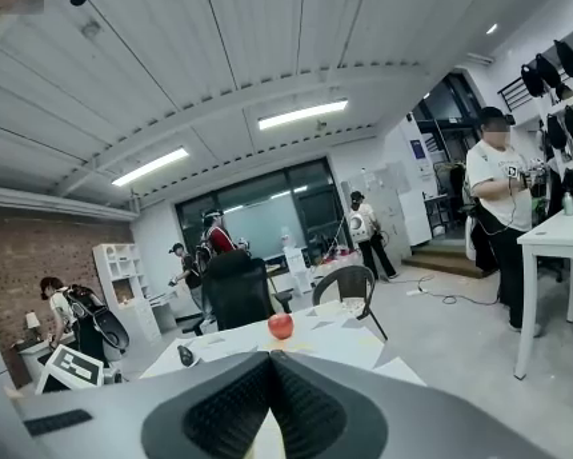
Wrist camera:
When you look at this picture and think about how far things are from the camera, which would you say is nearer, the point at x=276, y=107 or the point at x=208, y=351? The point at x=208, y=351
When you look at this picture and think about how far things are from the camera, which would you say is nearer, the point at x=241, y=184 or the point at x=265, y=68? The point at x=265, y=68
When you look at this picture and think about how far things are from the camera, which would you say is nearer, the point at x=209, y=124 or the point at x=239, y=88? The point at x=239, y=88
Could you estimate how far the point at x=213, y=82 is from the camera? Use m. A rough figure will do. 1.9 m
What's the straight distance from the point at x=213, y=82 over to the point at x=209, y=124? Use m. A rough figure will do. 0.8 m
